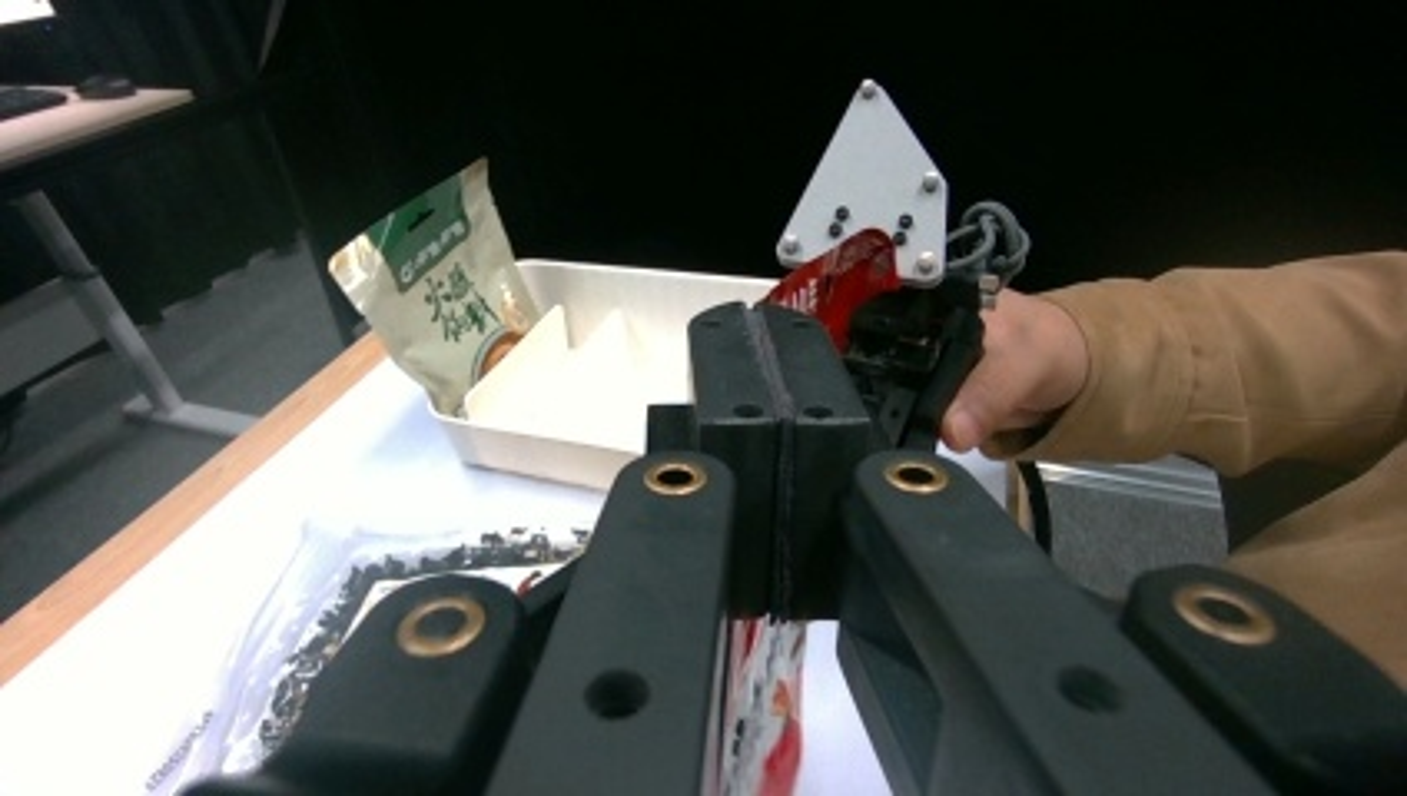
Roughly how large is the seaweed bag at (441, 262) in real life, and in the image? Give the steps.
True size ≈ 12.2 cm
Opposite edges: (402, 208), (506, 353)
Size in pixels = √((506 - 402)² + (353 - 208)²) = 178 px
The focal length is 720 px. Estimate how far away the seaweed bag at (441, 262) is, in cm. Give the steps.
Depth = focal length × true size / size in pixels = 720 × 12.2 / 178 = 49.3 cm
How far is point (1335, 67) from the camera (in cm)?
82.6
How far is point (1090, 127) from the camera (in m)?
0.946
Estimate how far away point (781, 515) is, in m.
0.091
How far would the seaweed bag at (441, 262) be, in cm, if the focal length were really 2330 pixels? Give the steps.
Depth = focal length × true size / size in pixels = 2330 × 12.2 / 178 = 159.7 cm
